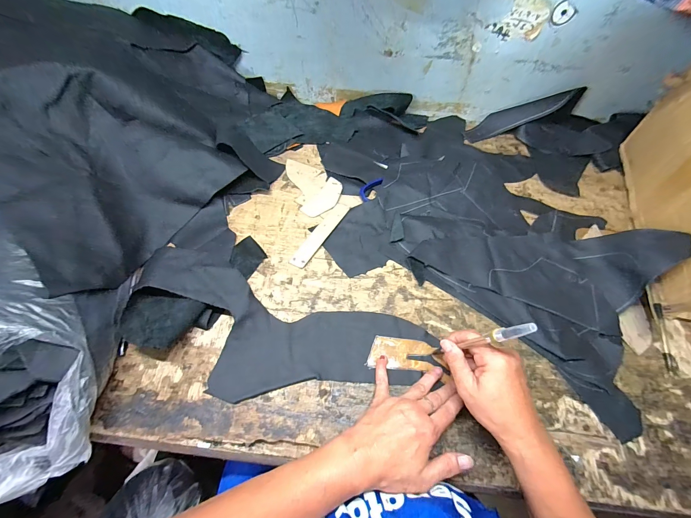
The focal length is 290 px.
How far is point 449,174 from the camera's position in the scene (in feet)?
1.679

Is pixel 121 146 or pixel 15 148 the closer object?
pixel 15 148

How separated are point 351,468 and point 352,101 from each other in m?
0.618

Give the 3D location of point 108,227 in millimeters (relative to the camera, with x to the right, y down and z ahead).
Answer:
(-314, -42, 388)

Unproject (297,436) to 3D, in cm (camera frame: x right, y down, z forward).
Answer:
(-5.4, 20.0, 32.9)

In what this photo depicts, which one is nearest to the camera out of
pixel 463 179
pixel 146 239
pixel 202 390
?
pixel 202 390

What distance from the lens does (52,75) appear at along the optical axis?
0.383 m

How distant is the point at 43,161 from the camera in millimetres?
367

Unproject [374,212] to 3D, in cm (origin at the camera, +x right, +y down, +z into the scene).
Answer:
(4.8, -7.6, 47.7)

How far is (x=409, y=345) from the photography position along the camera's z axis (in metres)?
0.382

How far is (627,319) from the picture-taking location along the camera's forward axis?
0.407 metres

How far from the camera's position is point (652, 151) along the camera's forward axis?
0.474 meters

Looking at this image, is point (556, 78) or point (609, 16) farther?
point (556, 78)

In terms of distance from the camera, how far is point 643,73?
49.3cm

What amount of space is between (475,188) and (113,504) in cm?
115.5

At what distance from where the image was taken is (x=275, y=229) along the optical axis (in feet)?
1.529

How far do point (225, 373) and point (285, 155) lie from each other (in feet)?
1.255

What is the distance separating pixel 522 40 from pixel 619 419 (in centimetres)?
57.6

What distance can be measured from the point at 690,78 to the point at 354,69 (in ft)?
1.688

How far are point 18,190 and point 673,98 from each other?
0.911m

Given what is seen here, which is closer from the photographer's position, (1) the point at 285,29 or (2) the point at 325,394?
(2) the point at 325,394

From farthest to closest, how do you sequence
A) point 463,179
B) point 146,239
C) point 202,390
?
point 463,179 > point 146,239 > point 202,390

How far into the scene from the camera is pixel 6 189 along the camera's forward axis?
338 millimetres
